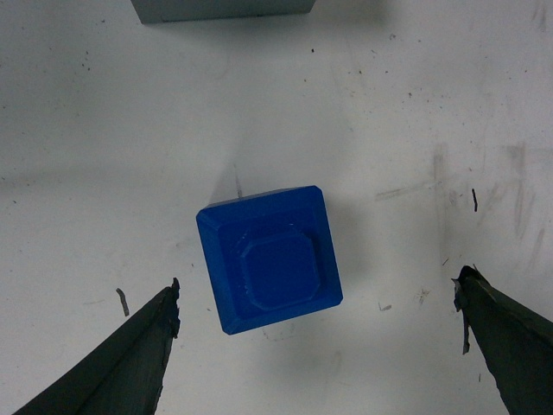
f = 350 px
[request] Range to the block at [265, 241]? Answer in a sentence.
[reply] It's 10.5 centimeters away.
[request] Give me the width of the block at [265, 241], please. Tell me briefly.
[reply] The block at [265, 241]: about 4.4 centimeters.
